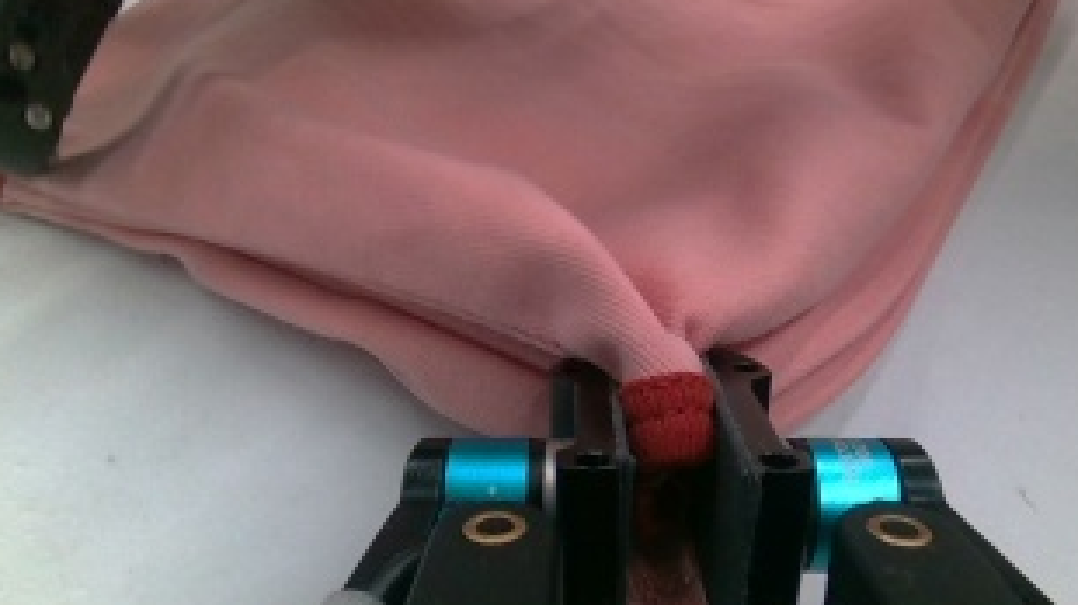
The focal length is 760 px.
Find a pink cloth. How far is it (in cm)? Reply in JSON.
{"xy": [335, 140], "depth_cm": 11.8}
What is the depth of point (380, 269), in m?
0.11
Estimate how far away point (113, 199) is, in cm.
13.0
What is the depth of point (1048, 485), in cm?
13.5
